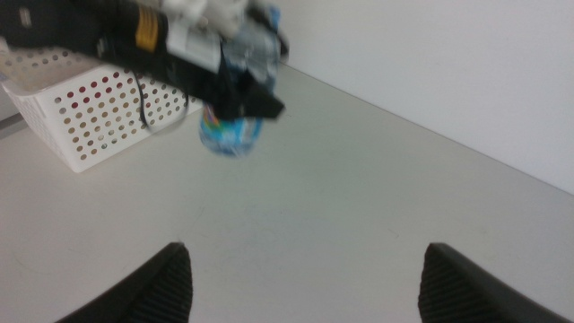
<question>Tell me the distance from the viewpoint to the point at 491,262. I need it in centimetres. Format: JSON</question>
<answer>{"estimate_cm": 47.1}</answer>
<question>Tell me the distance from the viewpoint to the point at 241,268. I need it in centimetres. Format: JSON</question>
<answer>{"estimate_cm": 47.0}</answer>
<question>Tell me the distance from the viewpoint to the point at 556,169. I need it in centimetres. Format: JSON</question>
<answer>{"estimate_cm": 54.6}</answer>
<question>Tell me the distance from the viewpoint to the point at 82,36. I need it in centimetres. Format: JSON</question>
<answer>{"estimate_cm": 28.9}</answer>
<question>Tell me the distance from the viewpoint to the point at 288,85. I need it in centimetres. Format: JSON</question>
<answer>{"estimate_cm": 74.5}</answer>
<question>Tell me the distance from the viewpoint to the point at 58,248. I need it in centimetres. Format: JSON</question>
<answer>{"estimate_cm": 49.2}</answer>
